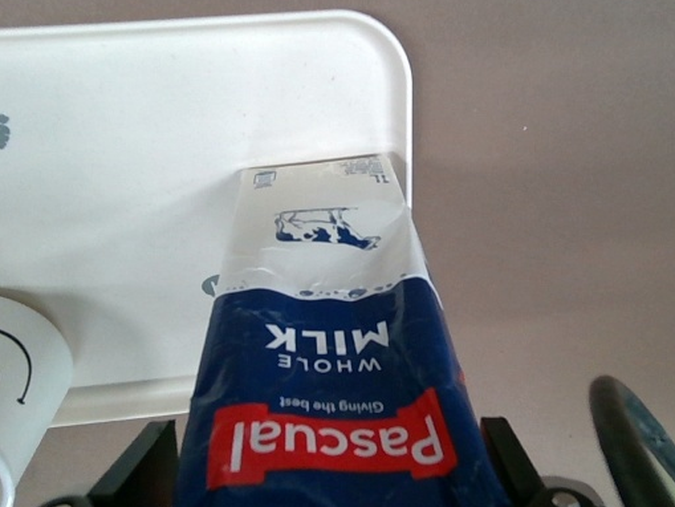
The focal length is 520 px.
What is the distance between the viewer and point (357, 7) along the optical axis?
23.4 centimetres

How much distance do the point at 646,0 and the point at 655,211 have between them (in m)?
0.121

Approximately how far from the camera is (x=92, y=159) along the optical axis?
0.839 ft

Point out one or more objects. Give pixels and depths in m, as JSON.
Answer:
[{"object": "tray", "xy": [134, 185], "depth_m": 0.263}, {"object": "blue milk carton", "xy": [334, 409], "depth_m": 0.131}]

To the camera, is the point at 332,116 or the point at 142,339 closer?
the point at 332,116

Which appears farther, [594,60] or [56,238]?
[56,238]

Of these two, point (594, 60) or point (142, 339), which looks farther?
point (142, 339)

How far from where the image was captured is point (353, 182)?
23.9cm

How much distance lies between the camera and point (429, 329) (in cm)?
14.9

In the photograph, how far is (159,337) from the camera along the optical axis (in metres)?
0.308

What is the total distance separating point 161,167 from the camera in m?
0.260

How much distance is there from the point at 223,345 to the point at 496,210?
0.194 m

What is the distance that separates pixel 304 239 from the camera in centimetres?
19.7

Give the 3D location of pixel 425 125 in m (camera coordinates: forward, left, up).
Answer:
(0.263, -0.046, 0.066)

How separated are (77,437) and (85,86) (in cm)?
22.9

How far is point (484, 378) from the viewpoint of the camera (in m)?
0.350

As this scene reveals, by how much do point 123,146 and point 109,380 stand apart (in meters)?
0.150

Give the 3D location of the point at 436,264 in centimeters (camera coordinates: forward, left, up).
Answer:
(30.4, -5.9, -0.7)
